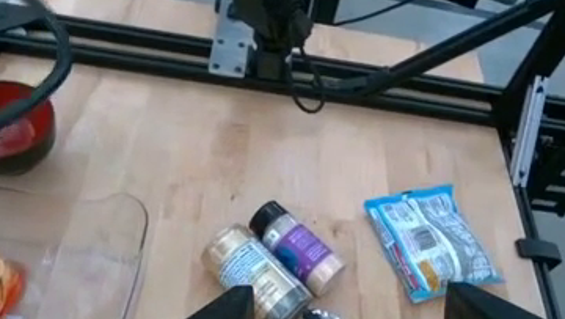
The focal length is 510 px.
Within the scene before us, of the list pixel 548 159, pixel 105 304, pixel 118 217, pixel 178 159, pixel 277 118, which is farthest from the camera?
pixel 548 159

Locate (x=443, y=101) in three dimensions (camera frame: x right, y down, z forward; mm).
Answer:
(247, -88, 786)

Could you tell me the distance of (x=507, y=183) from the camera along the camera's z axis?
2.324ft

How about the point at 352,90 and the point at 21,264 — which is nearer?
the point at 21,264

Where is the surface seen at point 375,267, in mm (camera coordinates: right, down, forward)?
(110, 127, 585)

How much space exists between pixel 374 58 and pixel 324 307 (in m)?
0.436

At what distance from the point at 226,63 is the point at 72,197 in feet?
0.925

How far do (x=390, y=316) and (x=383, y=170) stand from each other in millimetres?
211

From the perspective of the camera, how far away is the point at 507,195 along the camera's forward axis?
692 millimetres

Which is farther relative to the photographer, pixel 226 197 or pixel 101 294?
pixel 226 197

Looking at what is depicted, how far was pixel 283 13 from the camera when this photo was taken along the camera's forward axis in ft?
2.143

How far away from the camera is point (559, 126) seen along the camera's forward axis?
0.777 metres

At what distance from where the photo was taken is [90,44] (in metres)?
0.730

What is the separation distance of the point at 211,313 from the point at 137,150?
57.8cm

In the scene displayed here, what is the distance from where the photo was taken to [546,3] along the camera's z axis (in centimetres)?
62.5

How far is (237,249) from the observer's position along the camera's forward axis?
0.511 m

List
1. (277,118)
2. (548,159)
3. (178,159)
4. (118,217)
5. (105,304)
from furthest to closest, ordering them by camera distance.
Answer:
(548,159) → (277,118) → (178,159) → (118,217) → (105,304)

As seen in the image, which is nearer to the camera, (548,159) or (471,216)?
(471,216)

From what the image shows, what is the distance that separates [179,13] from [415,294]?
1.818 feet

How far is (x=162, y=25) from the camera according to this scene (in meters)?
0.793

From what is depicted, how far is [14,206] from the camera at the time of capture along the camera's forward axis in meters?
0.563

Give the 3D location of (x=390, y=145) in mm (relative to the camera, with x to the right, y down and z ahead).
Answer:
(151, -19, 718)

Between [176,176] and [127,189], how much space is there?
59 mm
